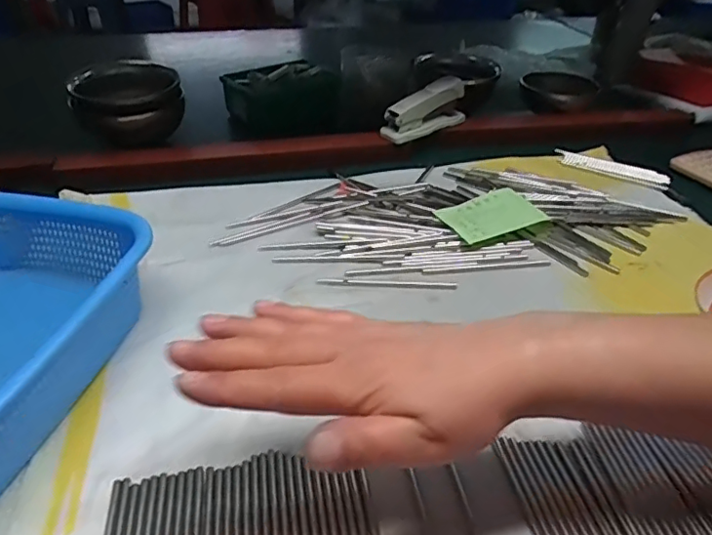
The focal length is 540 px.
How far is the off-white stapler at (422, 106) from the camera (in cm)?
66.8
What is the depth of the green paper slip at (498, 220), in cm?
53.5
